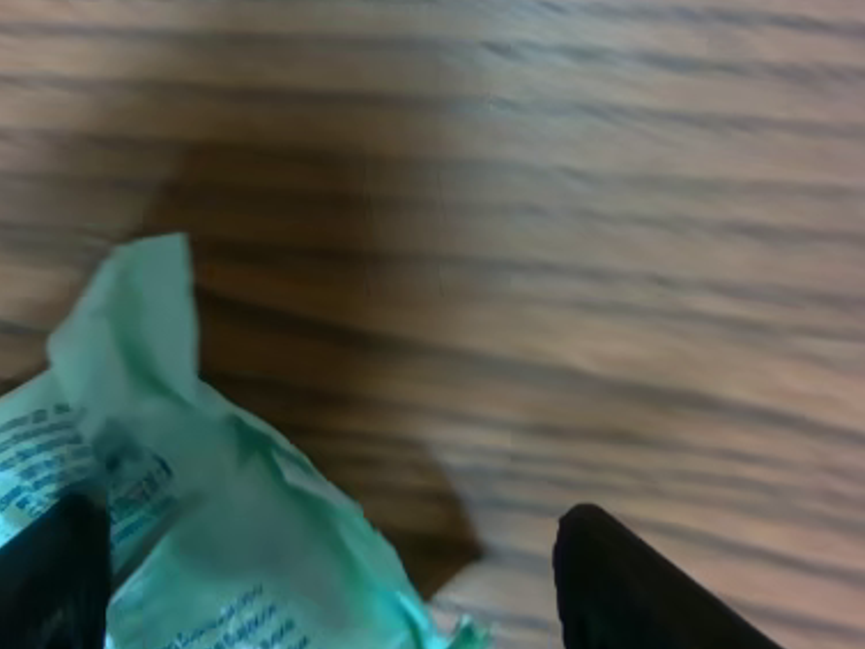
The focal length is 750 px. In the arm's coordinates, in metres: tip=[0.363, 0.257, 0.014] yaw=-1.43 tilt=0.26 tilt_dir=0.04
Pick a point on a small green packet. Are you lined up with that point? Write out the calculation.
Small green packet: at (268, 599)
Where the gripper would land: (352, 470)
Offset right in the image ≈ -0.010 m
Offset up in the image ≈ -0.008 m
Image right, in the arm's axes = (cos(yaw), sin(yaw)) = (cos(-1.43), sin(-1.43)) = (0.140, -0.990)
Image up, in the arm's axes = (-sin(yaw), cos(yaw)) = (0.990, 0.140)
Move = offset right * image right + offset up * image up = -0.010 * (0.140, -0.990) + (-0.008) * (0.990, 0.140) = (-0.009, 0.009) m
Target = tip + move = (0.363, 0.257) + (-0.009, 0.009) = (0.354, 0.266) m
Length of the move = sqrt((-0.009)^2 + 0.009^2) = 0.013 m
Lined up (within 0.02 m)? 0.013 < 0.02, so yes
